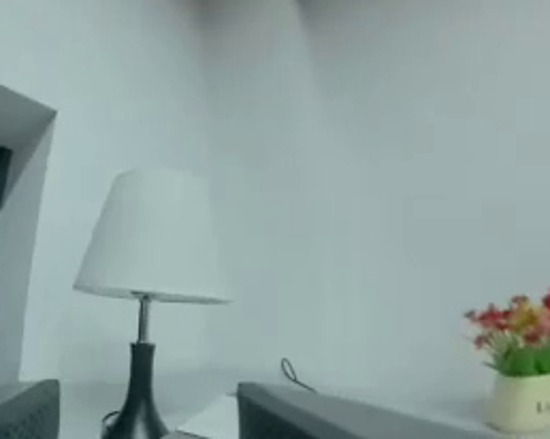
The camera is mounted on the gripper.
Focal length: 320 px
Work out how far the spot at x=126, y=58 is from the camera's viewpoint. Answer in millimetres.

846 millimetres

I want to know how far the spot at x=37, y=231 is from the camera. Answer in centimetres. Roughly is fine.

51 centimetres

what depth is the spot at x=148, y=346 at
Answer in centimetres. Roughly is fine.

38 centimetres

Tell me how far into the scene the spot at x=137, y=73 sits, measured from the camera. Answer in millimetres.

876 millimetres

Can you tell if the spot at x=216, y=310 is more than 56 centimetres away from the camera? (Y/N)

Y

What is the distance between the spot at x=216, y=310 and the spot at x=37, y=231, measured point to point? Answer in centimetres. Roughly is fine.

65 centimetres

